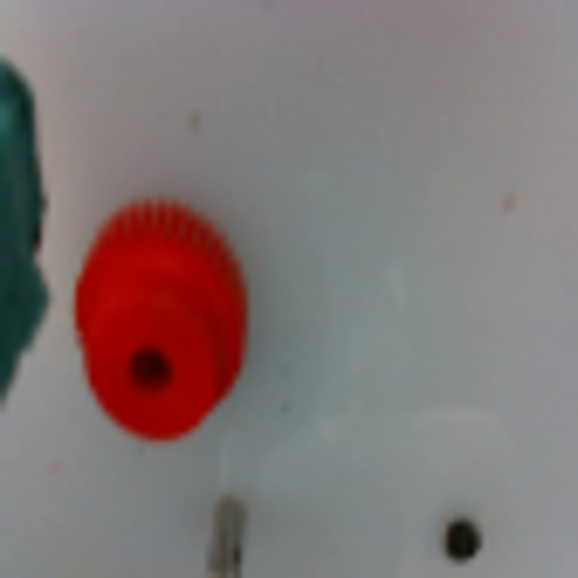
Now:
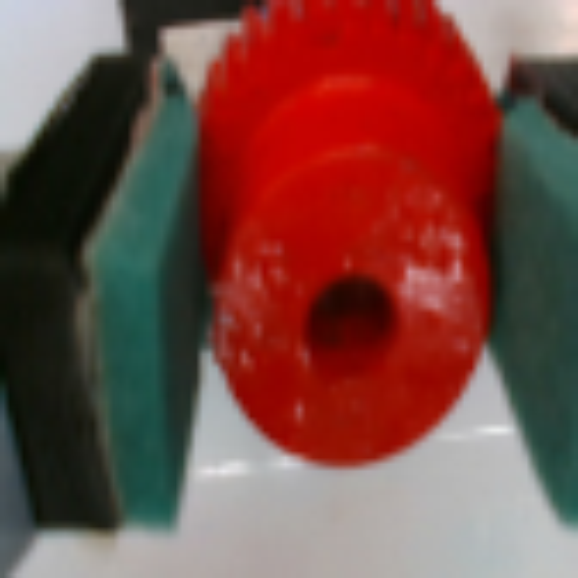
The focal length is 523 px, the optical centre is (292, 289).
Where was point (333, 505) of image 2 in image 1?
out of view
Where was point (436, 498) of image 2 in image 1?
out of view
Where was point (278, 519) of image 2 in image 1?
out of view
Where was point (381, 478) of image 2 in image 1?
out of view
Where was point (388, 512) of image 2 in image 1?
out of view
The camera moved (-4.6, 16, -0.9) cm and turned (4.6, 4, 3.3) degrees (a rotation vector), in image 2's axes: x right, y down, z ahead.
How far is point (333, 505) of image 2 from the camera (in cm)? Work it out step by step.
Match in image 1: out of view, so can't triangulate
Depth by eye: about 38.2 cm
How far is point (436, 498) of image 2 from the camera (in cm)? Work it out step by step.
Match in image 1: out of view, so can't triangulate
Depth by eye: about 38.2 cm
